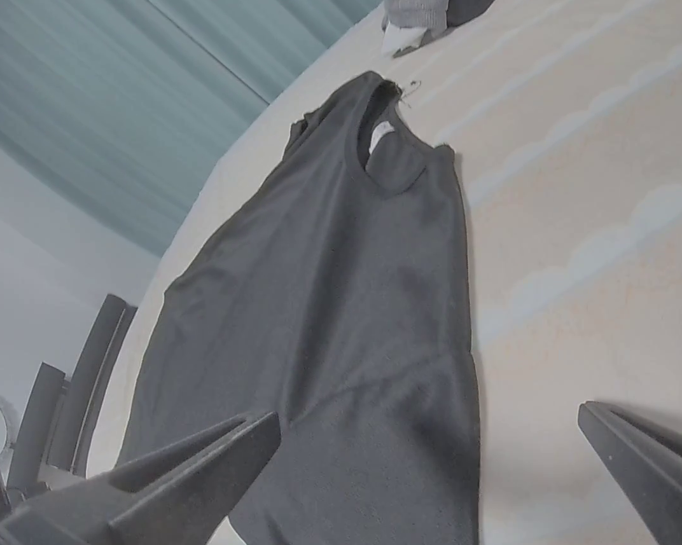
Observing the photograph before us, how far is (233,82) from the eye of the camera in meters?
1.57

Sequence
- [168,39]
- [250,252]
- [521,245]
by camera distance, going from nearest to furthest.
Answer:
[521,245]
[250,252]
[168,39]

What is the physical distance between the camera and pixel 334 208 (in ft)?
0.87

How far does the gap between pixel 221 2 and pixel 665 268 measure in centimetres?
186.3

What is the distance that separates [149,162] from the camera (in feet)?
6.56

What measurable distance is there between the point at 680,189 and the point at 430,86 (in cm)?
25.7

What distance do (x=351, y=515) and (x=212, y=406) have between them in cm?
19.0

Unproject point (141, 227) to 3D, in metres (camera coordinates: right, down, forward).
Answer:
(-1.587, -0.322, 2.471)

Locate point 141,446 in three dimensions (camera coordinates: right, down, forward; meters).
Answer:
(-0.262, 0.218, 0.377)

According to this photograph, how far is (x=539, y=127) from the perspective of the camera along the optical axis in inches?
5.90

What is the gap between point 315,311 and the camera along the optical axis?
0.22 metres

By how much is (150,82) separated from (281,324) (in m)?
2.00

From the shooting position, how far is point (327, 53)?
1062mm

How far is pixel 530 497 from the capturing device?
3.28 inches

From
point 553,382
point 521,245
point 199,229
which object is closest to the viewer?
point 553,382

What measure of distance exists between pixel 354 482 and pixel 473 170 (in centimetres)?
17.4

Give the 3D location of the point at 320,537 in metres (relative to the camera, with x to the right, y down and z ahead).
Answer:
(-0.015, 0.118, 0.128)

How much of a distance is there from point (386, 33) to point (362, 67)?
126 mm

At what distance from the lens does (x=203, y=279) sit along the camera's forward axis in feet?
1.59

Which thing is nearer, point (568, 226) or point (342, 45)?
point (568, 226)

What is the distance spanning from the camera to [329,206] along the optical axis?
0.27 metres

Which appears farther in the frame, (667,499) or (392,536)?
(392,536)

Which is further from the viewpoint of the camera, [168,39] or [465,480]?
[168,39]
